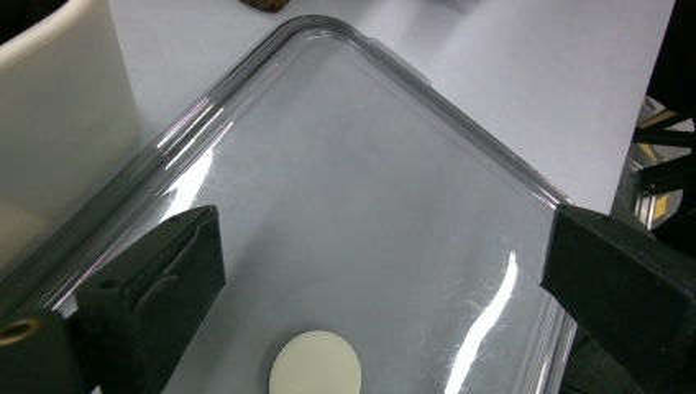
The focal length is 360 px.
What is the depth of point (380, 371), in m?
0.15
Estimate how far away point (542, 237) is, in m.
0.20
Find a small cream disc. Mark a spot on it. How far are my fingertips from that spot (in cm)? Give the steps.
Where the fingertips would meet: at (378, 220), depth: about 11.4 cm
Small cream disc: at (315, 368), depth: about 13.3 cm
Forward = object depth - fingertip depth = 13.3 - 11.4 = 1.9 cm
Right of the fingertips: about -2.2 cm
Down from the fingertips: about 5.7 cm
Total distance = sqrt(forward^2 + right^2 + down^2) = sqrt(1.9^2 + (-2.2)^2 + 5.7^2) = 6.4 cm
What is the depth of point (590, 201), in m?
0.22
